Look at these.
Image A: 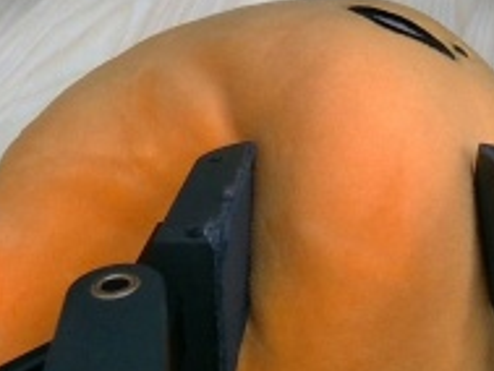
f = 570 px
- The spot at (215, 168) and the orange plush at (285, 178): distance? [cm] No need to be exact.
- Roughly 1cm
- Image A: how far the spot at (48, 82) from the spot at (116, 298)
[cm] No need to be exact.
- Roughly 22cm
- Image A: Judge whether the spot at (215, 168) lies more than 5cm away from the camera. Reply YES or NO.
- YES
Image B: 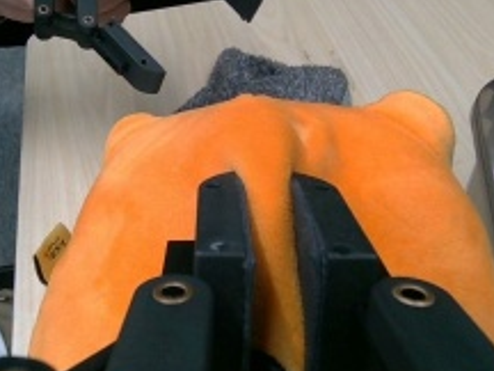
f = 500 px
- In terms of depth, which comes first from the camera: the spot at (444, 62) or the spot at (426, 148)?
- The spot at (426, 148)
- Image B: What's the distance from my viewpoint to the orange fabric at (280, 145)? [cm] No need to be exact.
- Roughly 10cm
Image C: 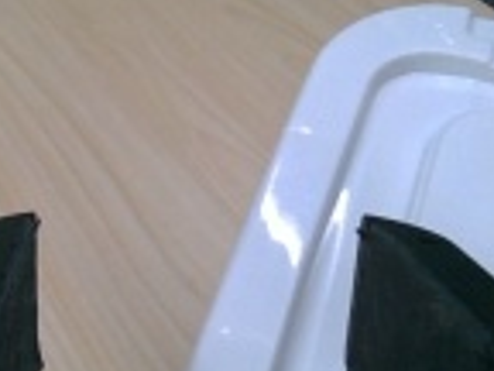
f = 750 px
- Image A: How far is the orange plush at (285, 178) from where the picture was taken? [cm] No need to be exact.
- Roughly 9cm
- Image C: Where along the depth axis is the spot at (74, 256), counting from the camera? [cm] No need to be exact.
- Roughly 32cm
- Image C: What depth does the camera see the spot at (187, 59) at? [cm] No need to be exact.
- Roughly 41cm
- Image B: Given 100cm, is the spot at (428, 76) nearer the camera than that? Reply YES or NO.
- YES
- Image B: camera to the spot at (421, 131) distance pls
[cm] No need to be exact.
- Roughly 13cm
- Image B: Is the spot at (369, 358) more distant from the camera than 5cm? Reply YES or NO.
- YES
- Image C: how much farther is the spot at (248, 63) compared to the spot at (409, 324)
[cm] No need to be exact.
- Roughly 32cm
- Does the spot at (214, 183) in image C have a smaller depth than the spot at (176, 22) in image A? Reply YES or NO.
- NO
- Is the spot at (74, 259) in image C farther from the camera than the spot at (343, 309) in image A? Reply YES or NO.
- YES
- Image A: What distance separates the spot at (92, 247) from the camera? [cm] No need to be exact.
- Roughly 11cm
